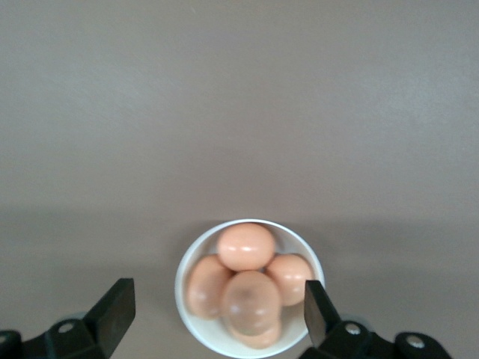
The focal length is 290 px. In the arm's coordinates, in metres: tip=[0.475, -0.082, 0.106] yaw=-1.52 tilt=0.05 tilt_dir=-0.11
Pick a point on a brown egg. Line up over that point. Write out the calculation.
Brown egg: at (245, 243)
Where the gripper would land: (226, 250)
Gap right in the picture ≈ 0.015 m
Gap up in the picture ≈ 0.006 m
Picture right, in the arm's axes = (cos(yaw), sin(yaw)) = (cos(-1.52), sin(-1.52)) = (0.051, -0.999)
Picture up, in the arm's axes = (-sin(yaw), cos(yaw)) = (0.999, 0.051)
Move = gap right · picture right + gap up · picture up = 0.015 · (0.051, -0.999) + 0.006 · (0.999, 0.051) = (0.007, -0.015) m
Target = tip + move = (0.475, -0.082) + (0.007, -0.015) = (0.482, -0.097) m
Length of the move = √(0.007² + (-0.015)²) = 0.017 m
Lined up to begin with (within 0.02 m)? 0.017 < 0.02, so yes
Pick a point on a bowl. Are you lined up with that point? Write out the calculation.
Bowl: at (212, 333)
Where the gripper would land: (226, 250)
Gap right in the picture ≈ -0.014 m
Gap up in the picture ≈ -0.073 m
Picture right, in the arm's axes = (cos(yaw), sin(yaw)) = (cos(-1.52), sin(-1.52)) = (0.051, -0.999)
Picture up, in the arm's axes = (-sin(yaw), cos(yaw)) = (0.999, 0.051)
Move = gap right · picture right + gap up · picture up = -0.014 · (0.051, -0.999) + (-0.073) · (0.999, 0.051) = (-0.074, 0.010) m
Target = tip + move = (0.475, -0.082) + (-0.074, 0.010) = (0.401, -0.072) m
Length of the move = √((-0.074)² + 0.010²) = 0.075 m
Lined up (within 0.02 m)? 0.075 ≥ 0.02, so no
